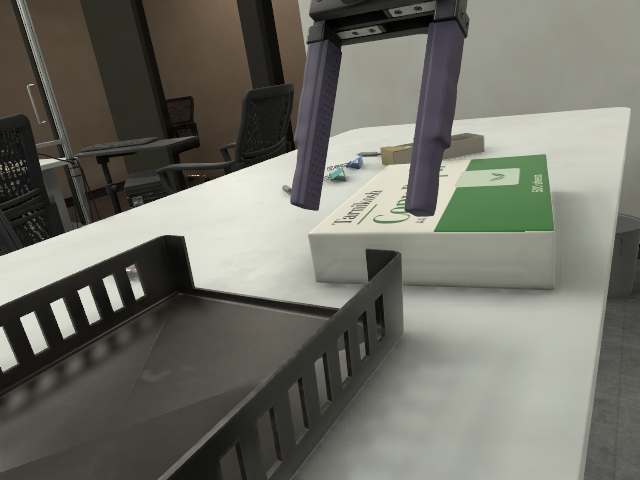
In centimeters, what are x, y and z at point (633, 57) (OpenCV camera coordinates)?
(120.3, -70.0, 186.7)

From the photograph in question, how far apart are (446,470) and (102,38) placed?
12.337 feet

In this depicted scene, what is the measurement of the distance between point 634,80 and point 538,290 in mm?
1940

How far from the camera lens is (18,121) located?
1603 mm

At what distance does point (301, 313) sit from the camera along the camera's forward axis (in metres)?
0.407

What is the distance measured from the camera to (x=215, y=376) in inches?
13.32

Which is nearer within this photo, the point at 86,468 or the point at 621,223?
the point at 86,468

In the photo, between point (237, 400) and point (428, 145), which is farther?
point (237, 400)

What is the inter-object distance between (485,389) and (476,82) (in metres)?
2.151

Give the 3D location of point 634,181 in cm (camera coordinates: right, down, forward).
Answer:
(129.7, -24.1, 200.7)

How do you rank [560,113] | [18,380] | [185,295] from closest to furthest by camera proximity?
1. [18,380]
2. [185,295]
3. [560,113]

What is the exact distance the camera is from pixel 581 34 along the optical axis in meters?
1.928

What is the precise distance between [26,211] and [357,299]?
5.733 ft

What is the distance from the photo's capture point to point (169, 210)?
87.8cm

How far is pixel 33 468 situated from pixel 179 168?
1.807 metres

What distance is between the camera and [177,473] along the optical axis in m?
0.176

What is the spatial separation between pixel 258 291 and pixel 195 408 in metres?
0.179

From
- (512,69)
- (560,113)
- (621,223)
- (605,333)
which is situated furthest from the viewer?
(512,69)

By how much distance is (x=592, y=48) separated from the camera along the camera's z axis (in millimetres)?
1925

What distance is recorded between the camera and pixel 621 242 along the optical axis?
1.721 m

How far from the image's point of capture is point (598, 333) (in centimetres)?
32.7

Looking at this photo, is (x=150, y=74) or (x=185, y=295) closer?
(x=185, y=295)

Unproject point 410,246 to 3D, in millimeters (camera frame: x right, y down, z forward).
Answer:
(79, 6, 423)
